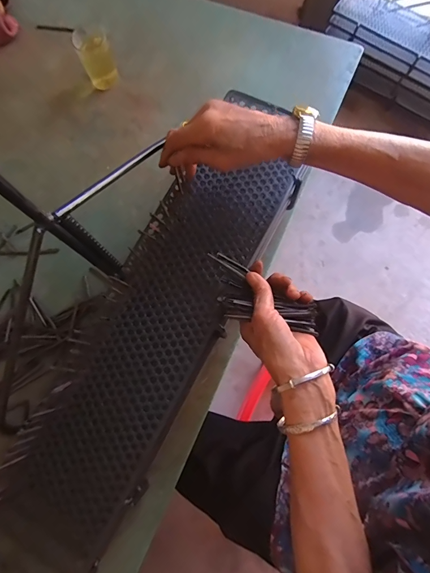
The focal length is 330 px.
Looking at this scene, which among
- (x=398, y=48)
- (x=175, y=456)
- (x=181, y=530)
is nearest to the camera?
(x=175, y=456)

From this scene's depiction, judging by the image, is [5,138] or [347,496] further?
[5,138]

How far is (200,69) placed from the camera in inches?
23.61

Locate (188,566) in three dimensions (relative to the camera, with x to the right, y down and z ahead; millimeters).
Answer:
(-70, 747, 888)

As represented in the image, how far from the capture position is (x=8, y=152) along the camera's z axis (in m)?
0.582

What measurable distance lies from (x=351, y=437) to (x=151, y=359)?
9.99 inches

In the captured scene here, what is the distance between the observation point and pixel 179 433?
0.458 metres

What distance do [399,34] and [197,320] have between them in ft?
4.273

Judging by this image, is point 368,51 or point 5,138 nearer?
point 5,138

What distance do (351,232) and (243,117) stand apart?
942 millimetres

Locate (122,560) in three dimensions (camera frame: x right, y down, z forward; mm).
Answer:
(-127, 375, 455)

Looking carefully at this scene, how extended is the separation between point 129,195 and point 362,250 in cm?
89.8

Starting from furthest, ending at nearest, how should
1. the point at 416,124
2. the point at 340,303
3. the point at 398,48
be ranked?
the point at 416,124, the point at 398,48, the point at 340,303

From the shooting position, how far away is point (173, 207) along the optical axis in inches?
17.11

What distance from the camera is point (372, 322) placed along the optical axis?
1.726 feet

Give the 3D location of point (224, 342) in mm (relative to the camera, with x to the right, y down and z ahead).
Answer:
(14, 79, 470)

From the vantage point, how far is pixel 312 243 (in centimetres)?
116.5

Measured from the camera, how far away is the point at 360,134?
0.345 metres

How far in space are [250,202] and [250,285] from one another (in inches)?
4.78

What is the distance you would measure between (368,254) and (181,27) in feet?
2.890

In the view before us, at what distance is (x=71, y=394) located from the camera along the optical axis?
38.5 cm

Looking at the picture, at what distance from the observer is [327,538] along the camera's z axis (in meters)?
0.277

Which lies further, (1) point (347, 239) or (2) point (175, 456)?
(1) point (347, 239)
